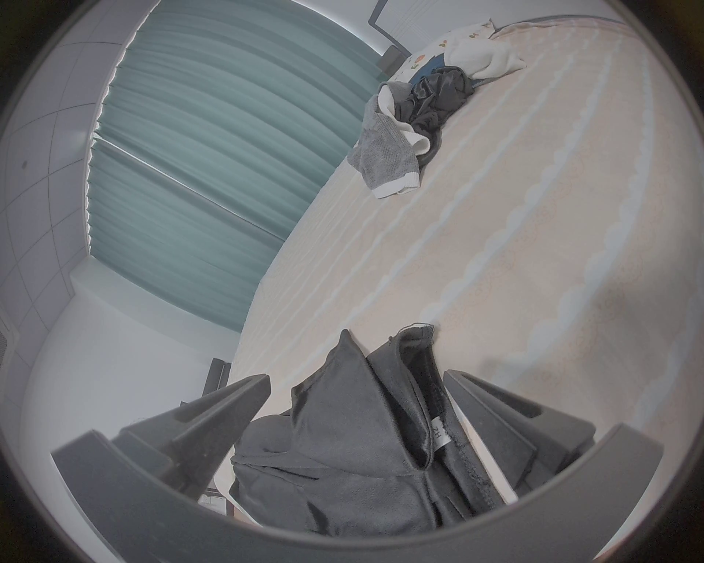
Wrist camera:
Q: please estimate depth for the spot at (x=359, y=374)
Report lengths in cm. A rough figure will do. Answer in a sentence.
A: The spot at (x=359, y=374) is at a depth of 18 cm.
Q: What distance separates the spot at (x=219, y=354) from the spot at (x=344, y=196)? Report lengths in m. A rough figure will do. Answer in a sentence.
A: The distance separating the spot at (x=219, y=354) and the spot at (x=344, y=196) is roughly 2.58 m.
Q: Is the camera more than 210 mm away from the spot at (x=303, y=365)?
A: yes
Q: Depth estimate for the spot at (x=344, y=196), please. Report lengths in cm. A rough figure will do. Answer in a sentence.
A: The distance from the camera to the spot at (x=344, y=196) is 56 cm.
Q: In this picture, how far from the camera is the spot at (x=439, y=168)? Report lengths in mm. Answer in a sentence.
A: From where the picture was taken, the spot at (x=439, y=168) is about 239 mm away.
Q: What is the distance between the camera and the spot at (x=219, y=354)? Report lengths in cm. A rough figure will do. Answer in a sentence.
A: The distance from the camera to the spot at (x=219, y=354) is 207 cm.
